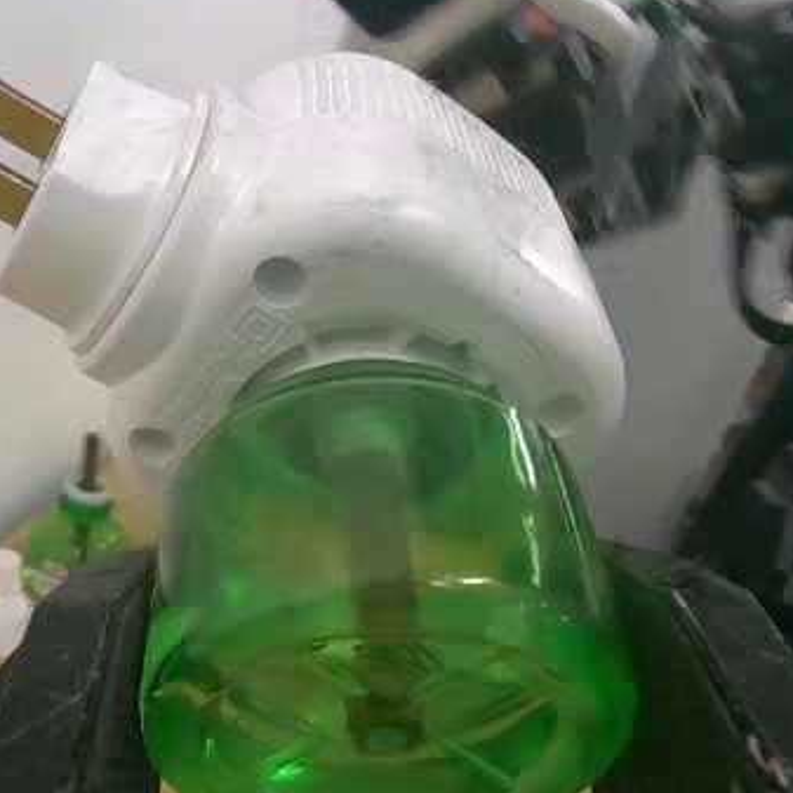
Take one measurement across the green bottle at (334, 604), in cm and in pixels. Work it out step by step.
Real size ~ 3.8 cm
Endpoints: (158, 604), (610, 604)
Size in the image = 610 - 158 = 452 px
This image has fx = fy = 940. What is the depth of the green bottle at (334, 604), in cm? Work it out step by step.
Distance from the camera = focal length * real size / size in the image = 940 * 3.8 / 452 = 7.9 cm
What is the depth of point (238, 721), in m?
0.078
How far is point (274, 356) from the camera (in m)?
0.092
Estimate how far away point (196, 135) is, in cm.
9.1
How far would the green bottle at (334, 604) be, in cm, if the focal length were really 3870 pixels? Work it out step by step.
Distance from the camera = focal length * real size / size in the image = 3870 * 3.8 / 452 = 32.5 cm
